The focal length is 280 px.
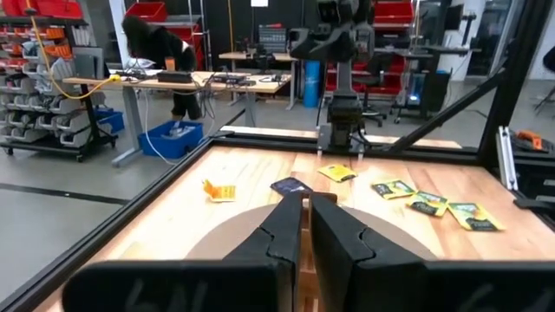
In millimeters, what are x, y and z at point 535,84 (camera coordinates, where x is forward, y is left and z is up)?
(4274, -3930, 1140)

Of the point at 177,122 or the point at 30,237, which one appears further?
the point at 177,122

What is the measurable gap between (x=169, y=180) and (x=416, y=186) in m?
0.542

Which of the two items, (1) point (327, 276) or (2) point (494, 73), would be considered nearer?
(1) point (327, 276)

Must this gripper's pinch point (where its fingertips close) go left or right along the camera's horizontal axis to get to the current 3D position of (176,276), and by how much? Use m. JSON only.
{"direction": "left", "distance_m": 0.023}

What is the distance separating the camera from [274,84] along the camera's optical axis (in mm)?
2084

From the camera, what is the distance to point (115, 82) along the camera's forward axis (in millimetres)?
2185

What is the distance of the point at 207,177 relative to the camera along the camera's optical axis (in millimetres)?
647

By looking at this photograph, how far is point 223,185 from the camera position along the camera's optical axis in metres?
0.614

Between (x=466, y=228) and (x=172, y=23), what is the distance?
199.14 inches

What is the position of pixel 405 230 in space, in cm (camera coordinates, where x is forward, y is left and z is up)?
(47.5, -21.3, -12.3)

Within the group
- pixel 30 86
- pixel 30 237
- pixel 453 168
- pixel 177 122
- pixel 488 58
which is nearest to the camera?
pixel 453 168

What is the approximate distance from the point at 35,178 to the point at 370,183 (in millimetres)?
2884

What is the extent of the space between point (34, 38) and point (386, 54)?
3650mm

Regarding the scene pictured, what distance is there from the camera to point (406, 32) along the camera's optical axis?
3.739 metres

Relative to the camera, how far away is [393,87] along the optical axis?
3.833m

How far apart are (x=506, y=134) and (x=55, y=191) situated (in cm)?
278.6

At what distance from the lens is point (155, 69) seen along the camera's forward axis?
253.3cm

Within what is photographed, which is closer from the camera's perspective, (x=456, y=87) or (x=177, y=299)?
(x=177, y=299)

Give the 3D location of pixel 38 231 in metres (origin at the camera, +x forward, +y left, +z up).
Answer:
(1.757, 1.525, -0.463)

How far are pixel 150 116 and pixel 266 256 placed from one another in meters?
3.801

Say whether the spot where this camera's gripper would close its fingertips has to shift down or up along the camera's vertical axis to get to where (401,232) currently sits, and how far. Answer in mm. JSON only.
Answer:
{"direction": "down", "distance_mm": 106}

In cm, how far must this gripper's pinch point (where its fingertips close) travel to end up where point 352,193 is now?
50.1

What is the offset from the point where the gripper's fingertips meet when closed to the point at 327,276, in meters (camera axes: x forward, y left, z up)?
(-0.029, -0.004, -0.015)

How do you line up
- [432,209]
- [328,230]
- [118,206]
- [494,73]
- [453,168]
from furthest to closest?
[118,206], [453,168], [494,73], [432,209], [328,230]

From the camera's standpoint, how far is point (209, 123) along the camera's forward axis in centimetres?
353.3

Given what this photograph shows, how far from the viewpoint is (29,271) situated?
1463 millimetres
